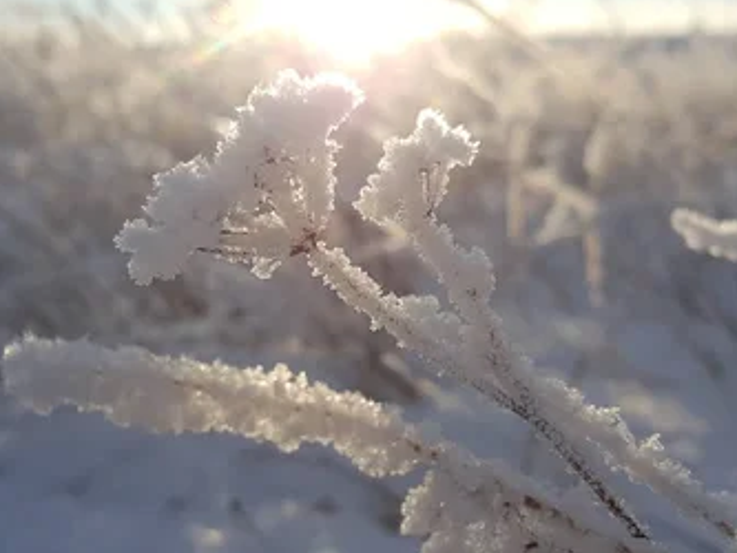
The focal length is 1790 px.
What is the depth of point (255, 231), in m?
0.259
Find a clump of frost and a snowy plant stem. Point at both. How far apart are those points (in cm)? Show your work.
Clump of frost: at (248, 184), depth ≈ 25.1 cm
Snowy plant stem: at (459, 370), depth ≈ 26.7 cm
Offset across the image ≈ 4.1 cm
Depth offset = 26.7 - 25.1 = 1.6 cm
Distance = √(offset across the image² + depth offset²) = √(4.1² + 1.6²) = 4.4 cm
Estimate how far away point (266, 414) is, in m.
0.270
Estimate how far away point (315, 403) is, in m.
0.270
